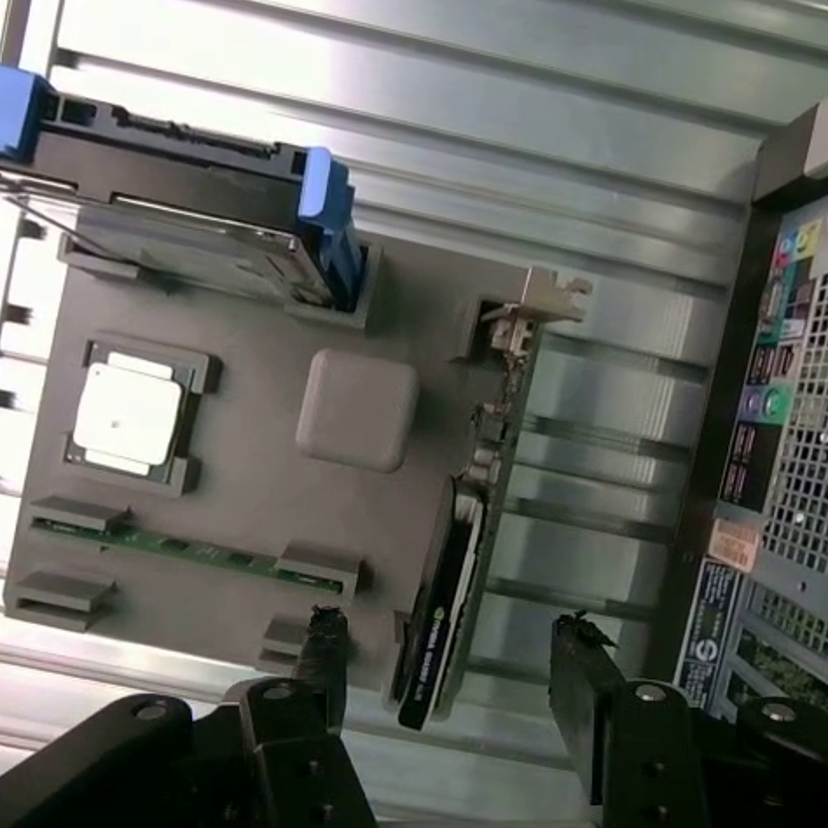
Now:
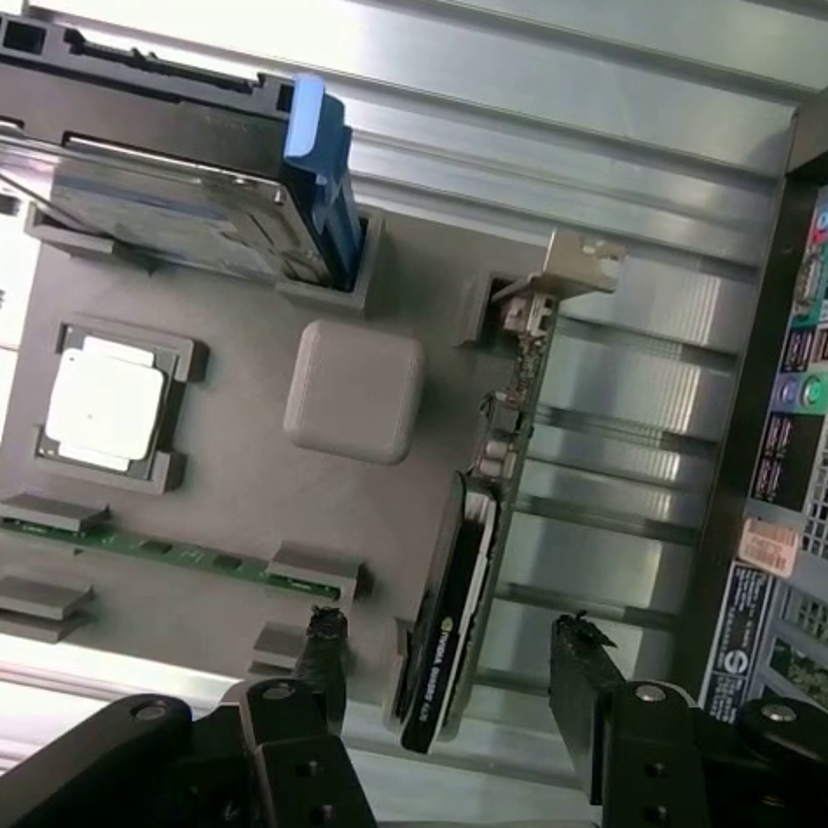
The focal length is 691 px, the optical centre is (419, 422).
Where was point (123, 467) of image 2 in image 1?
[144, 471]
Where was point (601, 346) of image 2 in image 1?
[584, 360]
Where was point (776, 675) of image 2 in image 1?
[742, 662]
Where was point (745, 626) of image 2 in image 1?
[714, 617]
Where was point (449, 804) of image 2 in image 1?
[444, 782]
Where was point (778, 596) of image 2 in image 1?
[744, 590]
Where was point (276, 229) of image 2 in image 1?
[288, 266]
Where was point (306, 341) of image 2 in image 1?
[315, 366]
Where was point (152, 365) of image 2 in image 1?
[171, 379]
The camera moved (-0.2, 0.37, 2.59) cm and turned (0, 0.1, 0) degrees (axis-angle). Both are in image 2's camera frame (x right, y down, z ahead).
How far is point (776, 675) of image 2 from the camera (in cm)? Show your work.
In image 1: (742, 662)
Lens distortion: small
With the camera's turn undone = (742, 662) rotated by (0, -0.1, 0) degrees = (741, 662)
Parallax in x = 741 - 776 = -35 px
Pixels from centre = 741 - 419 = 322 px
Depth = (focal length * move right - pixels from centre * move ahead) / parallax = (691 * (-0.2) - 322 * 2.59) / (-35) = (-138.2 - 833.98) / (-35) = -972.18 / (-35) = 27.8 cm
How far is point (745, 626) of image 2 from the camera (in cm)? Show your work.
In image 1: (714, 617)
Lens distortion: small
With the camera's turn undone = (714, 617) rotated by (0, -0.1, 0) degrees = (713, 617)
Parallax in x = 713 - 745 = -32 px
Pixels from centre = 713 - 419 = 294 px
Depth = (focal length * move right - pixels from centre * move ahead) / parallax = (691 * (-0.2) - 294 * 2.59) / (-32) = (-138.2 - 761.46) / (-32) = -899.66 / (-32) = 28.1 cm
